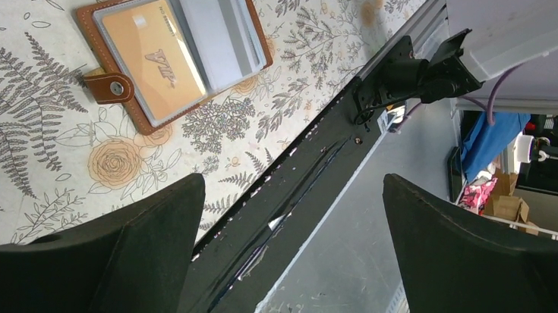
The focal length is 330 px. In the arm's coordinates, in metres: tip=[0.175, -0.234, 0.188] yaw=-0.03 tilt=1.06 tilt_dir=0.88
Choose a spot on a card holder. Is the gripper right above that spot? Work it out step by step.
Card holder: pixel (154, 32)
Where the gripper would land: (137, 140)
Gap right in the picture ≈ 0.012 m
Gap up in the picture ≈ 0.087 m
Picture right, in the arm's axes = (cos(yaw), sin(yaw)) = (cos(-0.03), sin(-0.03)) = (1.000, -0.030)
Picture up, in the arm's axes = (-sin(yaw), cos(yaw)) = (0.030, 1.000)
Move = gap right × picture right + gap up × picture up = 0.012 × (1.000, -0.030) + 0.087 × (0.030, 1.000) = (0.015, 0.087) m
Target = tip + move = (0.175, -0.234) + (0.015, 0.087) = (0.190, -0.147) m
Distance to move = √(0.015² + 0.087²) = 0.088 m
Lined up (within 0.02 m)? 0.088 ≥ 0.02, so no
